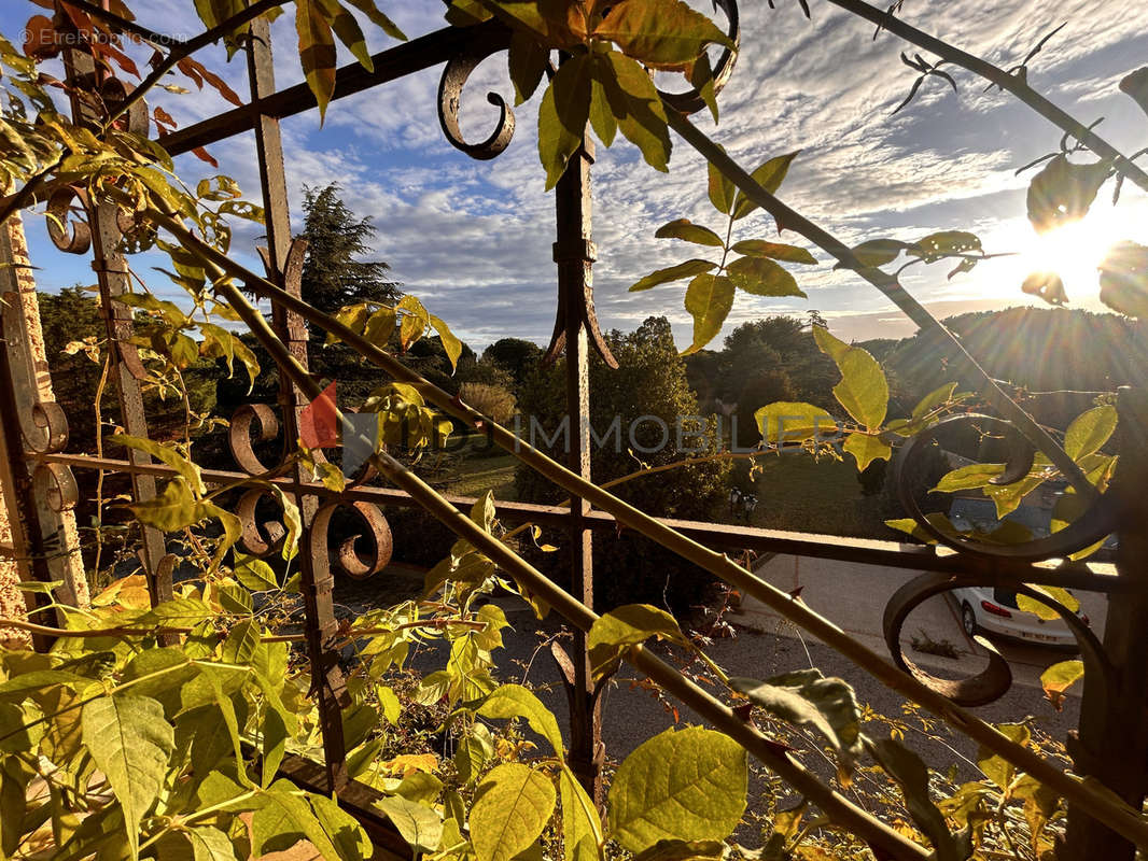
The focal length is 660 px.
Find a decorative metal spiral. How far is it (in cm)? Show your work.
Pixel: (997, 572)
Edges: (991, 415), (997, 695)
Apparent size = sqrt((997 - 991)**2 + (695 - 415)**2) = 280 px
Real size ~ 19.9 cm
Depth = focal length * real size / apparent size = 660 * 19.9 / 280 = 46.9 cm
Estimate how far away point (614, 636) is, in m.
0.31
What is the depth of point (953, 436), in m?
0.46
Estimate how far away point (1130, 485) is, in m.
0.43
